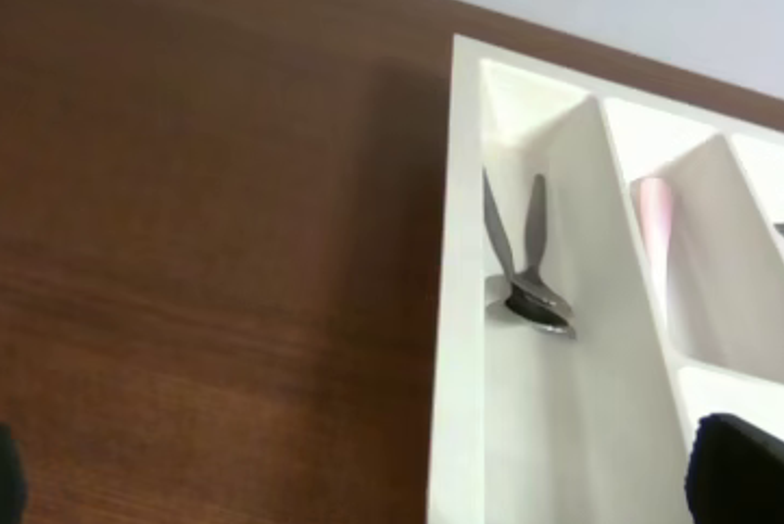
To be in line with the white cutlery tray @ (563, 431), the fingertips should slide 8.4 centimetres to the right.
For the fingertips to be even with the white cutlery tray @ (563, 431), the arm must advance 15.2 centimetres.
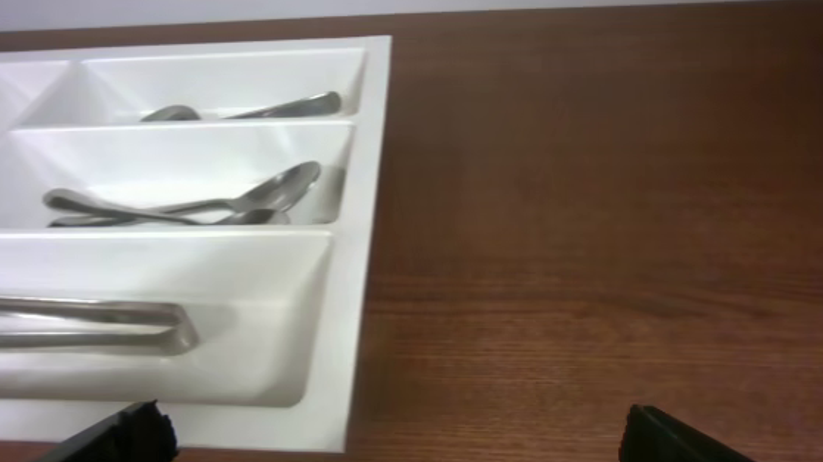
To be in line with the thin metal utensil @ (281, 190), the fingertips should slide 7.2 centimetres to the left.
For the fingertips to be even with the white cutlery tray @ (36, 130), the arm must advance 26.0 centimetres.
